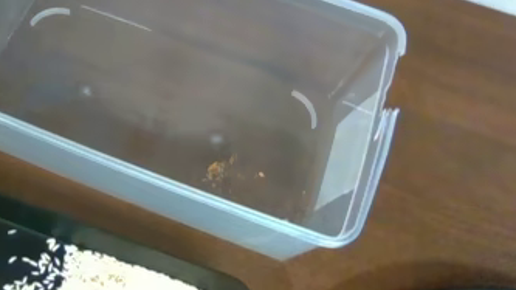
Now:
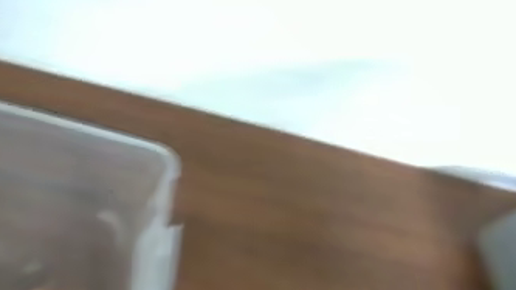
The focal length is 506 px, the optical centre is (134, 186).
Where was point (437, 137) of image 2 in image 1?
out of view
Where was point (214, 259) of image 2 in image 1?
[422, 161]
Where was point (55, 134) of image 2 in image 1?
out of view
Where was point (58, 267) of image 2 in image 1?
[242, 142]
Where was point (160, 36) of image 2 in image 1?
out of view
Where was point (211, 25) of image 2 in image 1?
out of view
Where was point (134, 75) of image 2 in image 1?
out of view
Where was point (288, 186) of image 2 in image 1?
out of view
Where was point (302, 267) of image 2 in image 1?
out of view
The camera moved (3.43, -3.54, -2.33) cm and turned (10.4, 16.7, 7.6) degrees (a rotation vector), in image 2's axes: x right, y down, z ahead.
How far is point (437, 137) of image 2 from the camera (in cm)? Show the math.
Same point in image 1: out of view, so can't triangulate
Estimated depth ≈ 61.1 cm
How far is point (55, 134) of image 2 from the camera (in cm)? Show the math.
Same point in image 1: out of view, so can't triangulate
Estimated depth ≈ 43.1 cm
